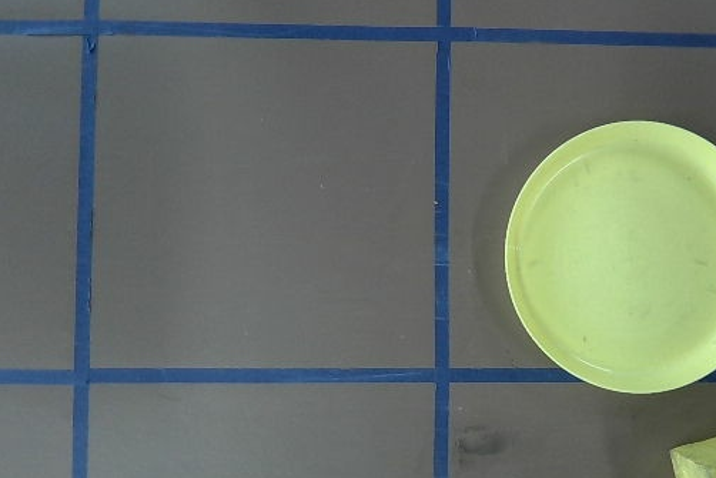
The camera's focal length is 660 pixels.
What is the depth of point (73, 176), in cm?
44.3
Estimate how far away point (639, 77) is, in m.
0.465
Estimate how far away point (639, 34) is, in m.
0.466
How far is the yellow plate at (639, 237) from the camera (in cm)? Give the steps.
Real size ≈ 18.4 cm
Opposite edges: (638, 121), (638, 391)
Apparent size = 391 - 121 = 270 px
Depth = focal length * real size / apparent size = 660 * 18.4 / 270 = 45.0 cm
